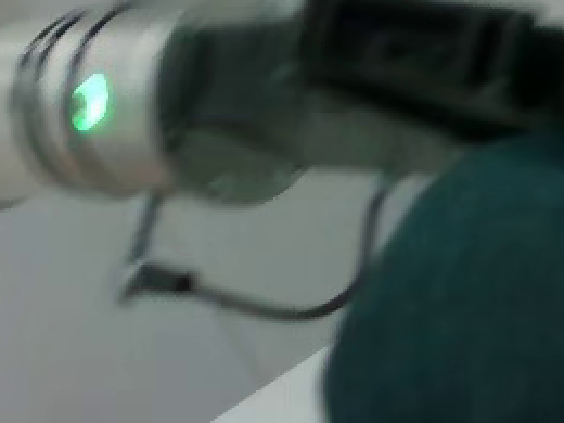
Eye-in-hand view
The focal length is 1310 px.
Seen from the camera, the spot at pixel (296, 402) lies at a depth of 0.70 m.
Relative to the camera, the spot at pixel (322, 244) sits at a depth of 1.46 m.
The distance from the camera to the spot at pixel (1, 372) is 1.47 m.
